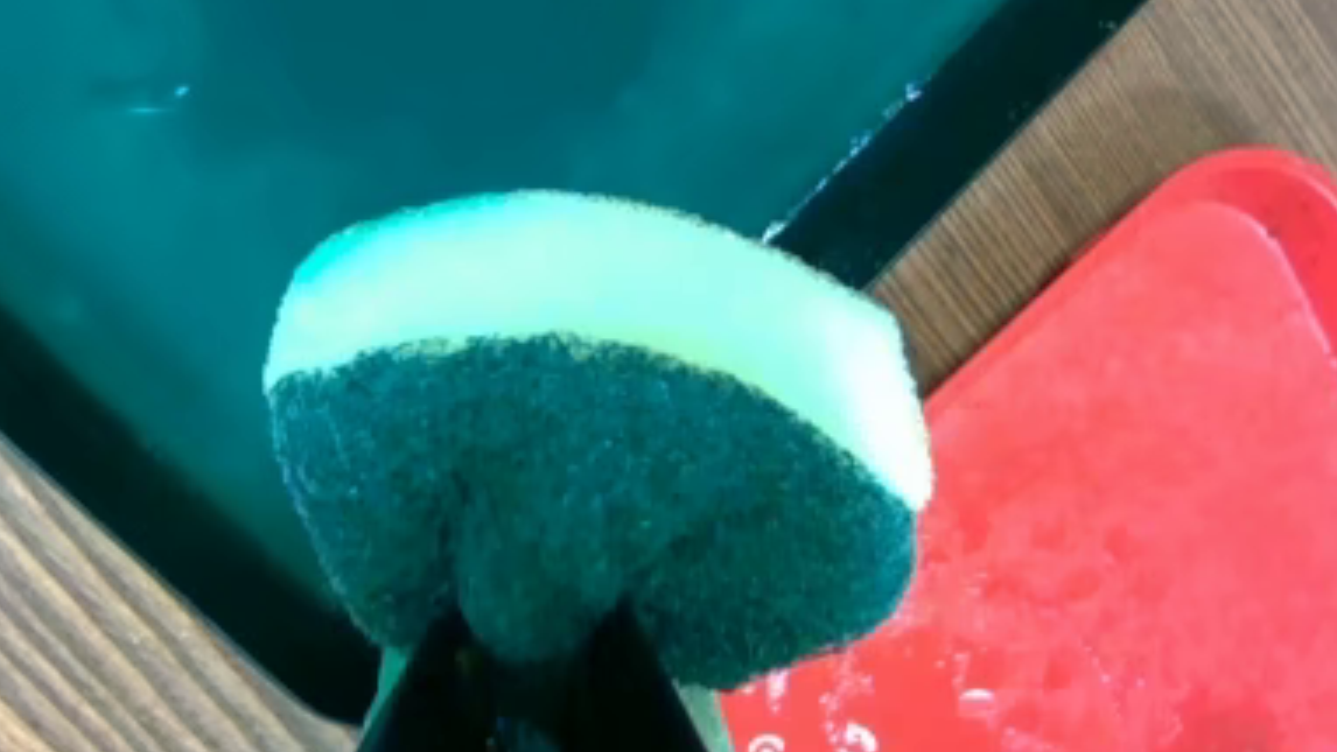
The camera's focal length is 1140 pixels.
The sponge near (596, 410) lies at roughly 8 centimeters from the camera.
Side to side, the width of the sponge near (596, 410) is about 5 centimeters.
